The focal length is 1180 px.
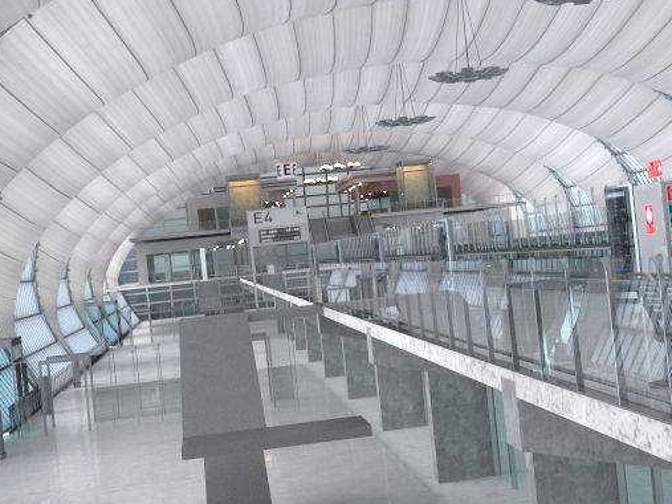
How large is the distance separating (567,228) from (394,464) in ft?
30.6

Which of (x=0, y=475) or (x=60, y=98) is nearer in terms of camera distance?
(x=0, y=475)

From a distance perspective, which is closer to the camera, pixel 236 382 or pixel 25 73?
pixel 236 382

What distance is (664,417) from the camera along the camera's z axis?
7.37 metres

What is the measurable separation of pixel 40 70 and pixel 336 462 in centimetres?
1755

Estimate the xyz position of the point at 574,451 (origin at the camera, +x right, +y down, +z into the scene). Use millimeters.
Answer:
(2290, 1913, 11195)

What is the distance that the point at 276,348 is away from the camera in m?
50.4

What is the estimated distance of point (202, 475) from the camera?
36004 millimetres

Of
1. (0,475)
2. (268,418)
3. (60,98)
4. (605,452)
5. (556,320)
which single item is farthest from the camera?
(268,418)

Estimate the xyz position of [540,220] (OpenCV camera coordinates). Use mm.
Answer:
(5539, -844, 31569)

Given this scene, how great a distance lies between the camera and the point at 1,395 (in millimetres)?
49177

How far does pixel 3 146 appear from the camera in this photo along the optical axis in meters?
43.8

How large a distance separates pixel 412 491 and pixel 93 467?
45.5 feet

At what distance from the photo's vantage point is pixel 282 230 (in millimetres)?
30886

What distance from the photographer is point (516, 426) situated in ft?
36.9

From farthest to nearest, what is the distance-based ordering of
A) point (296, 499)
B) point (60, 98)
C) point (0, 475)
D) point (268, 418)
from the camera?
1. point (268, 418)
2. point (60, 98)
3. point (0, 475)
4. point (296, 499)

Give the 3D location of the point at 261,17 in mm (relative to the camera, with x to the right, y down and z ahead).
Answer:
(-2899, -9206, 46317)

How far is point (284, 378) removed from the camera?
165 ft

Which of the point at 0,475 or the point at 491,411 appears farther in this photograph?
the point at 0,475

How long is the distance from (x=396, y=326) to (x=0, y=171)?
30435 millimetres

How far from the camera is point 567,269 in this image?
29.8 feet

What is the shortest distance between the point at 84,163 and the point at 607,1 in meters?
28.8

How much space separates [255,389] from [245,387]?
22 cm
